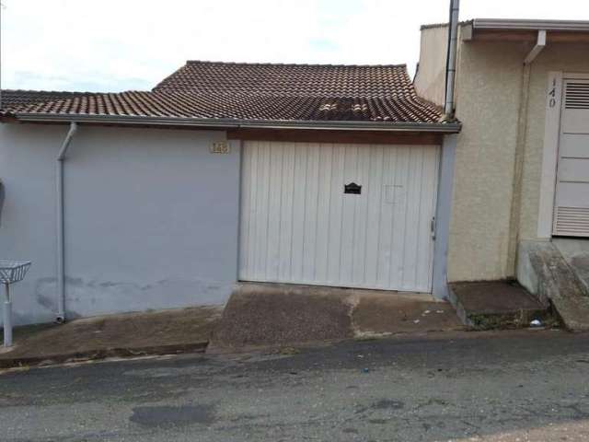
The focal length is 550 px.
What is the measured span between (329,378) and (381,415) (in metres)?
0.93

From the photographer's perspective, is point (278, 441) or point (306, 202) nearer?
point (278, 441)

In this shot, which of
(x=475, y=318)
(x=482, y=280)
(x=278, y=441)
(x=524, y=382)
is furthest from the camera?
(x=482, y=280)

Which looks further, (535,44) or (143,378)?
(535,44)

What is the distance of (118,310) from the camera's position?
8203 mm

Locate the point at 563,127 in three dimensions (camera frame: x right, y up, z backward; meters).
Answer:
(3.52, 1.22, -7.19)

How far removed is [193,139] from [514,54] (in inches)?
175

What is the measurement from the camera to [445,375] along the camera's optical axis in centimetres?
479

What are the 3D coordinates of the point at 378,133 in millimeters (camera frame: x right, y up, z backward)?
(1136, 1186, -7418)

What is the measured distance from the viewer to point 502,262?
741cm

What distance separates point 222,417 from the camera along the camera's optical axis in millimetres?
4148

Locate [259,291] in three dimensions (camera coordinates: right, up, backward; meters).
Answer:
(-0.49, -0.99, -7.77)

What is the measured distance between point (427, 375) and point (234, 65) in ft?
33.5

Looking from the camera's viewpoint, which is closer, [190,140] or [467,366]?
[467,366]

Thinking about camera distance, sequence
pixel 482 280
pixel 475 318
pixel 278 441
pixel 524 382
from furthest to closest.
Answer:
pixel 482 280 > pixel 475 318 > pixel 524 382 > pixel 278 441

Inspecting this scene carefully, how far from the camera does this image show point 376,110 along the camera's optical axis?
8.16 meters

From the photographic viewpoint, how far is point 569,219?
729 cm

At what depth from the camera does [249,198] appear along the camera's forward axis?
7.91 m

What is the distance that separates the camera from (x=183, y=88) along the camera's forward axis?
437 inches

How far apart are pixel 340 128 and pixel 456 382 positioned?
3.79 metres

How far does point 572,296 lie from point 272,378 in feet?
12.0

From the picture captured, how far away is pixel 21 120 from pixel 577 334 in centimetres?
744

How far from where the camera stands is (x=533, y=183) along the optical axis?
7258mm
